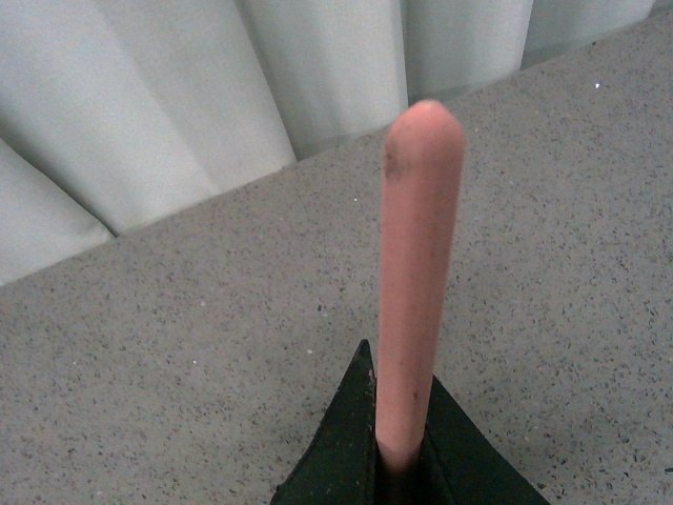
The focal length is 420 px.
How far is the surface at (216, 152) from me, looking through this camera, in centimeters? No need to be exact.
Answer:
31 cm.
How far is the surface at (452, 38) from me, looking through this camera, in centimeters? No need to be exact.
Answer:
35 cm.
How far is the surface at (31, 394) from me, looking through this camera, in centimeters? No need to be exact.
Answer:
28 cm.
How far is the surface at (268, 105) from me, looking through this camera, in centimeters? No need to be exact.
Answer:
31 cm.
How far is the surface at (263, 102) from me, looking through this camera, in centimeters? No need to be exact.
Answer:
30 cm.
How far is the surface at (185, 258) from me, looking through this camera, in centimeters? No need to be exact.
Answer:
31 cm.
